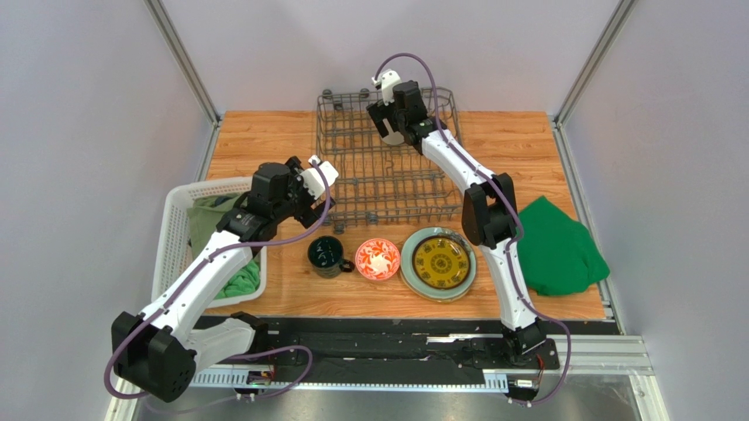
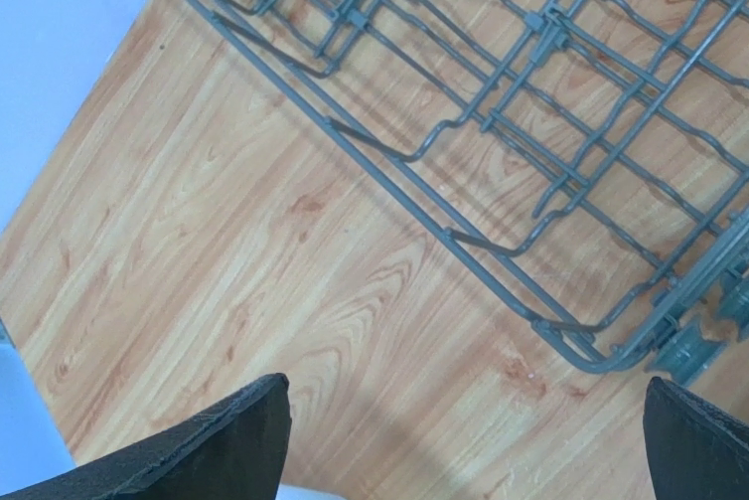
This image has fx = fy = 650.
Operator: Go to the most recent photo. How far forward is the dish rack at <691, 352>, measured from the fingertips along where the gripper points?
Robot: 55 mm
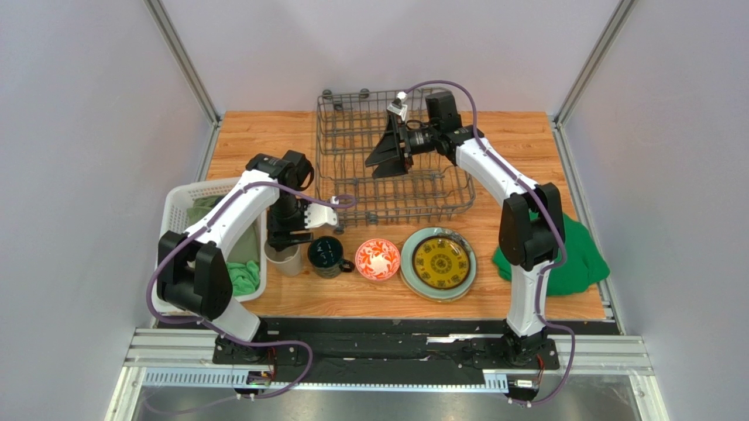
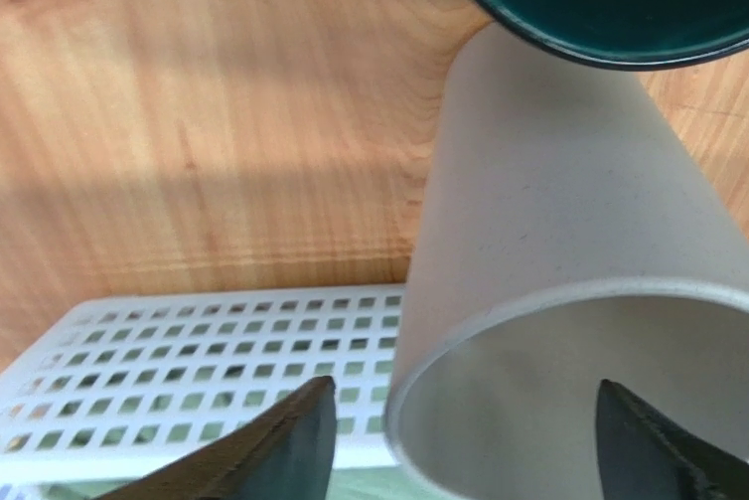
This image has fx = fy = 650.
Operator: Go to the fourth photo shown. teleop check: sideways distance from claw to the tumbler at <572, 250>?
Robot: Right 18 mm
